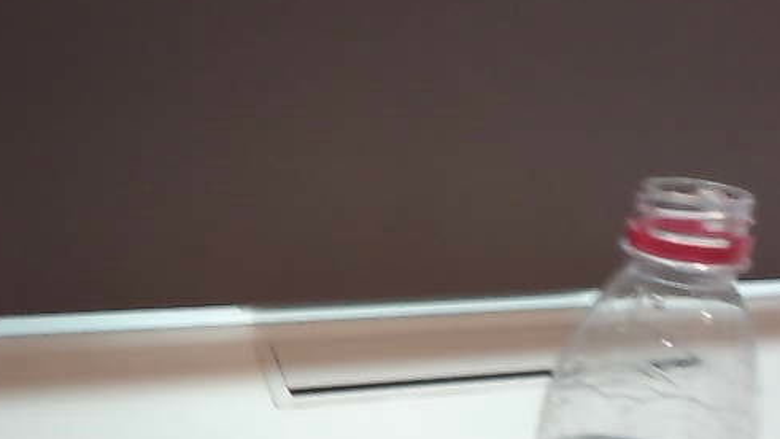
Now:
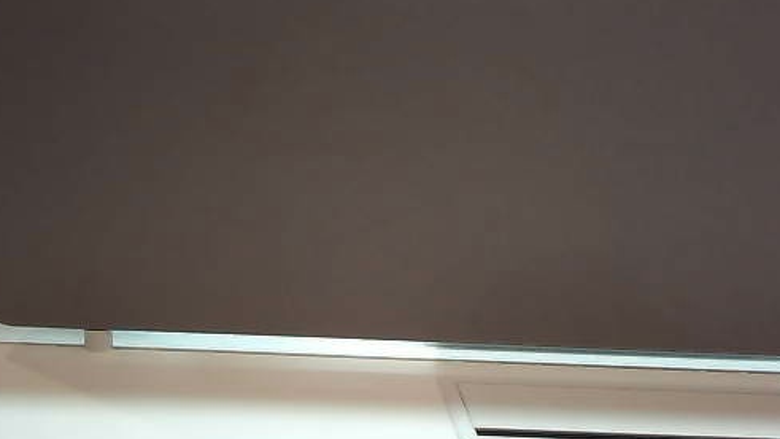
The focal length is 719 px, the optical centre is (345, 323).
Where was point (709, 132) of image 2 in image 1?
[486, 89]
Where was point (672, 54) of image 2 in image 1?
[446, 14]
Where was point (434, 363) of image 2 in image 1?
[244, 328]
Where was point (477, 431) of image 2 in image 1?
[291, 392]
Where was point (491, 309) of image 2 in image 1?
[302, 270]
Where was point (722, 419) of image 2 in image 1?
[514, 355]
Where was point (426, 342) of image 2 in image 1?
[242, 308]
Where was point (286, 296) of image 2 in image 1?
[87, 273]
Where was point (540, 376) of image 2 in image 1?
[355, 331]
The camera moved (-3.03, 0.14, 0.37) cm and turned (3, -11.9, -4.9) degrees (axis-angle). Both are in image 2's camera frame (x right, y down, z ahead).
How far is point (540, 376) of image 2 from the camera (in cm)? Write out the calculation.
Same point in image 1: (355, 331)
Lens distortion: small
Without the rotation = (355, 331) rotated by (-3, 11.9, 4.9) degrees = (505, 377)
Shift in x = 505 - 540 = -35 px
Pixels from centre = 505 - 345 = 160 px
Depth = (focal length · move right - pixels from centre · move ahead) / shift = (719 · (-3.03) - 160 · 0.37) / (-35) = (-2178.57 - 59.2) / (-35) = -2237.77 / (-35) = 63.9 cm
